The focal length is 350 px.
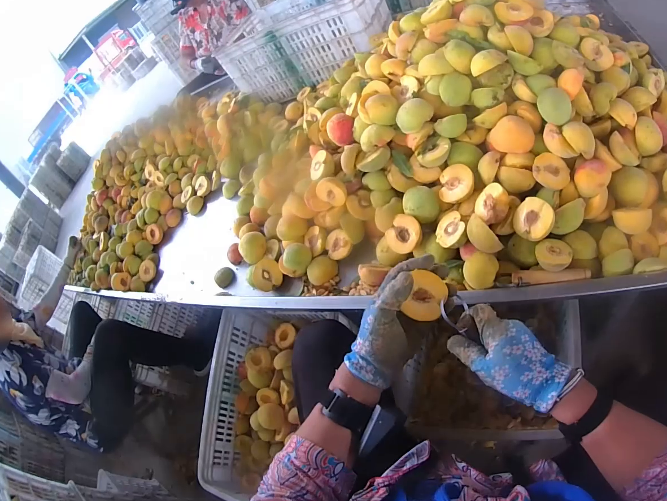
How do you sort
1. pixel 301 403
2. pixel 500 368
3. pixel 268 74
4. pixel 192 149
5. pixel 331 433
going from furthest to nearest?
pixel 192 149 > pixel 268 74 > pixel 301 403 > pixel 331 433 > pixel 500 368

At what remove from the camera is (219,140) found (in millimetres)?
1064

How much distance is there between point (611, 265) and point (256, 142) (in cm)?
94.8

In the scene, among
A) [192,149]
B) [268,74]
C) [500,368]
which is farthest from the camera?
[192,149]

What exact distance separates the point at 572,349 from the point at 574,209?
0.893 feet

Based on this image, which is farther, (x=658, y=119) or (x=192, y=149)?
(x=192, y=149)

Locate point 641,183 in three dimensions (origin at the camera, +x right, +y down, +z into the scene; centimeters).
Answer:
(44.8, -9.9, 35.8)

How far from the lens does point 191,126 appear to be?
1191mm

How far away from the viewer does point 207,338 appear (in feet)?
4.17

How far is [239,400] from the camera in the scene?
83.8cm

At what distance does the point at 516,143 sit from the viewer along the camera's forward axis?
0.45 metres

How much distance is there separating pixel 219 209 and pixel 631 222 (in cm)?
96.0

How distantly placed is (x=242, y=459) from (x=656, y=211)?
3.581ft

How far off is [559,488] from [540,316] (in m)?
0.55

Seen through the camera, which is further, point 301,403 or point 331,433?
point 301,403

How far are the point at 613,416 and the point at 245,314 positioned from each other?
0.91 meters

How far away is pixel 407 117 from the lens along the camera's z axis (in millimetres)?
521

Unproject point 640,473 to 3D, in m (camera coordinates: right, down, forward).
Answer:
(0.283, 0.236, 0.188)

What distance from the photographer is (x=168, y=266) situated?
0.96m

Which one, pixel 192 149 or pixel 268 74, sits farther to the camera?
pixel 192 149

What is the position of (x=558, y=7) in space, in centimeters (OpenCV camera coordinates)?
(70.7, -83.5, 77.2)

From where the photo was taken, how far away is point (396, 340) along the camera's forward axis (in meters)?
0.39

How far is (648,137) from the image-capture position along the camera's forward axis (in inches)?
13.79
